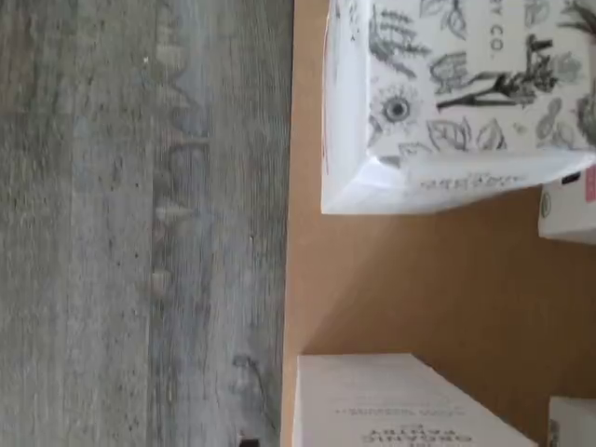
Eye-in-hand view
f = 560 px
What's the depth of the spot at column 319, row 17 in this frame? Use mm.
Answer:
330 mm.
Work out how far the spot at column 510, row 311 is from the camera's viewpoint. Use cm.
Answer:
That's 32.1 cm.
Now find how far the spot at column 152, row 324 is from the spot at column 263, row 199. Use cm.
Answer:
I get 11.4 cm.
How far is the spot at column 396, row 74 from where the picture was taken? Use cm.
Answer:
Maybe 14.3 cm.
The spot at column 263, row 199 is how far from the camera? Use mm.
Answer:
Depth: 394 mm.
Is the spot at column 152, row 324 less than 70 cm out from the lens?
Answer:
Yes.
